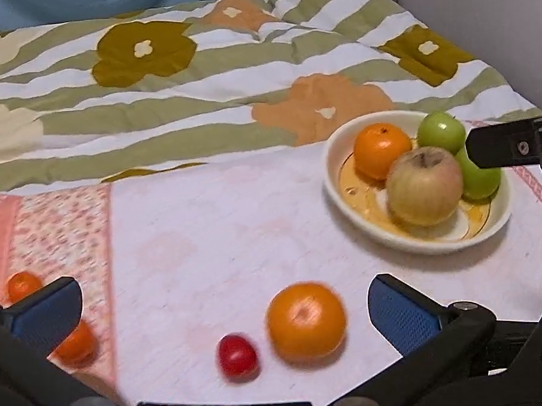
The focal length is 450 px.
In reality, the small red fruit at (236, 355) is 0.029 m wide.
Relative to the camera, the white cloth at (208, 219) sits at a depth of 0.427 m.
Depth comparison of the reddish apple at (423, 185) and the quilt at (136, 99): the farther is the quilt.
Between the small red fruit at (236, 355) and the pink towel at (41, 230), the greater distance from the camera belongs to the pink towel.
